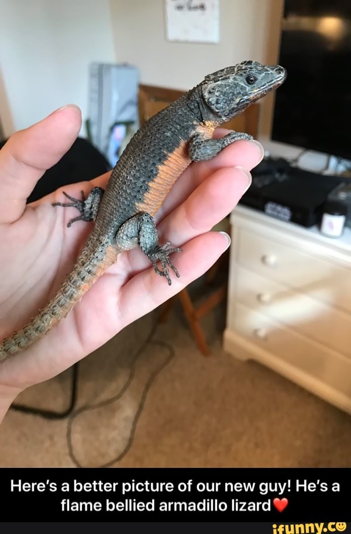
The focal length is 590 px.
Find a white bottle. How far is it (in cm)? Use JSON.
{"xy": [333, 219], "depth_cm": 176.3}
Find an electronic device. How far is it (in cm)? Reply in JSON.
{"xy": [289, 192], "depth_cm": 189.9}
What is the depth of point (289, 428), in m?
2.055
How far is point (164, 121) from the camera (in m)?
1.339
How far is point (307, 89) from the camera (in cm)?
186.9
